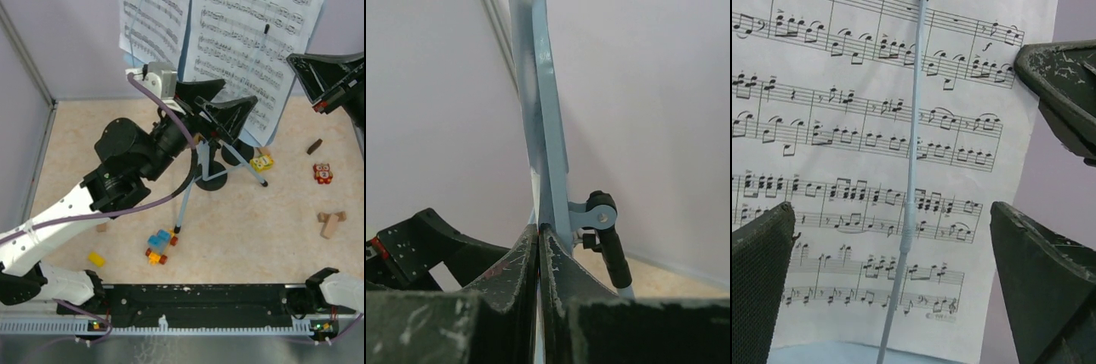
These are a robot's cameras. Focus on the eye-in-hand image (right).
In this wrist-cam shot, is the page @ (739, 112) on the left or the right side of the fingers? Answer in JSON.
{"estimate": "left"}
